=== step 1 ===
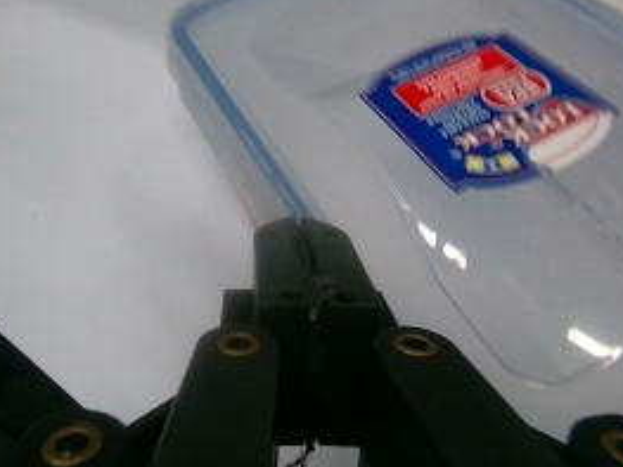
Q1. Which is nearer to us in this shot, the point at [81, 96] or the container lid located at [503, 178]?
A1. Going with the container lid located at [503, 178].

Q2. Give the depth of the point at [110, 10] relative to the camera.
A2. Its depth is about 298 millimeters.

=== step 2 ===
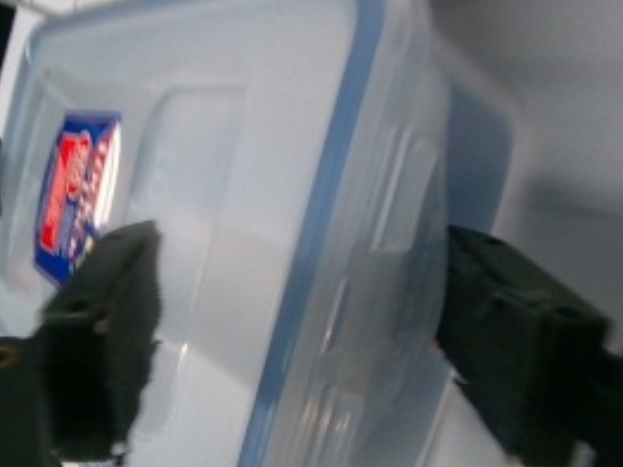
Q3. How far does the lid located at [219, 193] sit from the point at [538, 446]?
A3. Around 67 millimeters, point to point.

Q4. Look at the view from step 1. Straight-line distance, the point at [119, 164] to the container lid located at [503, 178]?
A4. The distance is about 160 millimeters.

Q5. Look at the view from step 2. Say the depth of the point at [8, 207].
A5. 189 millimeters, roughly.

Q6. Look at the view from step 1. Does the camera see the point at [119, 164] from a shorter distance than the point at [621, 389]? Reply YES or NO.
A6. NO

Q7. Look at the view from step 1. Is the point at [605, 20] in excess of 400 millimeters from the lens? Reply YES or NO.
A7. NO

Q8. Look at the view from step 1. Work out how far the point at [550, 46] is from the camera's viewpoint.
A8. Around 227 millimeters.

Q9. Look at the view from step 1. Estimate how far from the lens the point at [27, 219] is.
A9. The point at [27, 219] sits about 209 millimeters away.

